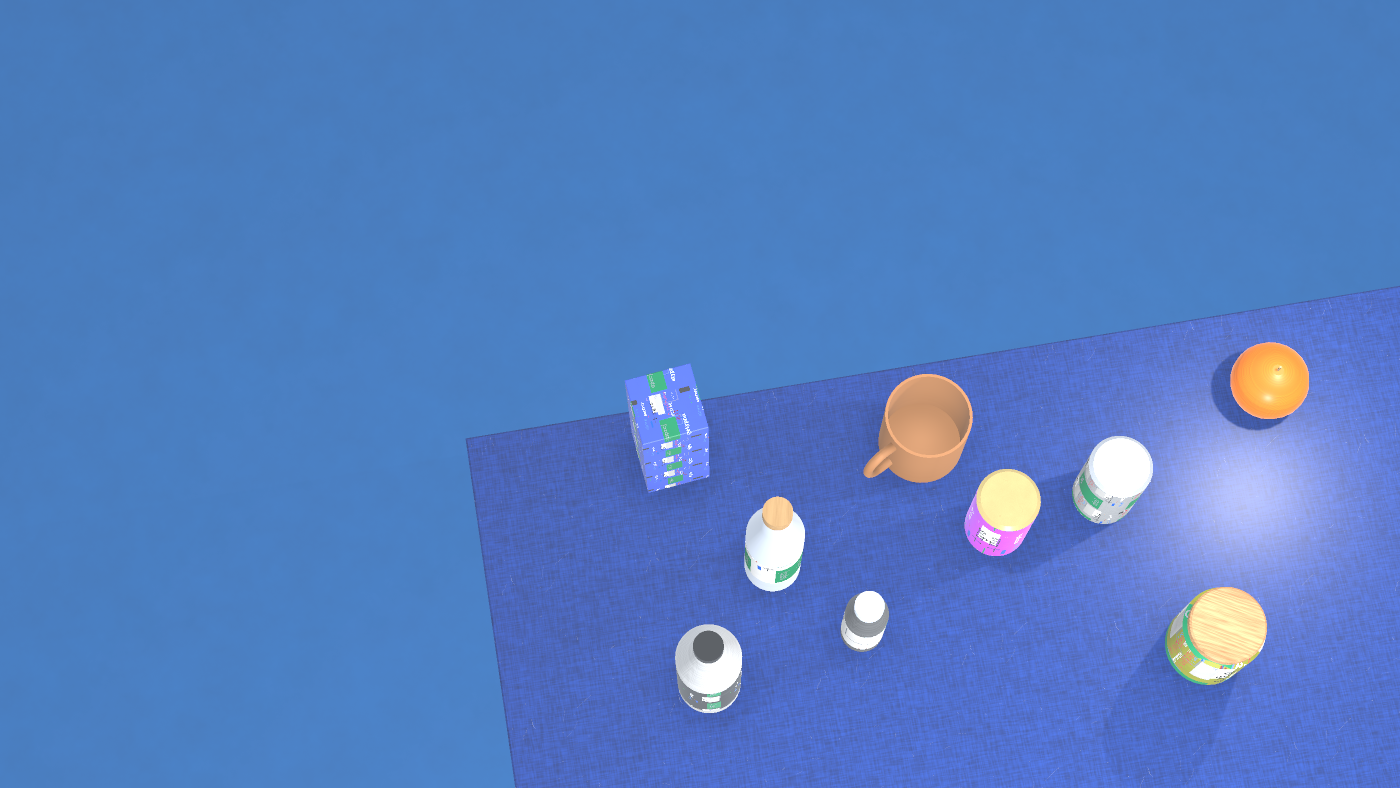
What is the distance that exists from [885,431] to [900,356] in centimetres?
107.3

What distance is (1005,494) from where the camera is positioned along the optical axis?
2264mm

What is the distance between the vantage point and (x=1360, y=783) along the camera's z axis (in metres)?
2.296

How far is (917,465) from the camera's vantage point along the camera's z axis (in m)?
2.330

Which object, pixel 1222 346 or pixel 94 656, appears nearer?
pixel 1222 346

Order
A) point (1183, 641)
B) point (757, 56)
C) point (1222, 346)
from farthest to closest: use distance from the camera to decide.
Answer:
point (757, 56)
point (1222, 346)
point (1183, 641)

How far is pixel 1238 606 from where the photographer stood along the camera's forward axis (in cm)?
223.1

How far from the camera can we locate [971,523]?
2.323m

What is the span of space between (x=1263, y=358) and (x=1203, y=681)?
350 mm

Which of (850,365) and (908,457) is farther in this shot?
(850,365)

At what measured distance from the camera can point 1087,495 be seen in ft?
7.602

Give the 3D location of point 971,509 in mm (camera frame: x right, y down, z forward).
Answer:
(284, 121, 2310)

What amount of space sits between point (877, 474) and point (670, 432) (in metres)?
0.272

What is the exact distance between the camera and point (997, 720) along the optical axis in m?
2.318

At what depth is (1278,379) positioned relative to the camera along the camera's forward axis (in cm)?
234.6

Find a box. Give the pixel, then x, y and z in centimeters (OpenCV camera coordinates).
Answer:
(668, 427), at (-3.2, 3.4, 221.5)

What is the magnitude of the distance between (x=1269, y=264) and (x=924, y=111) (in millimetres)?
587

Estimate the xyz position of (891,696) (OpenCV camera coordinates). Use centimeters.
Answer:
(20.1, 31.8, 232.6)
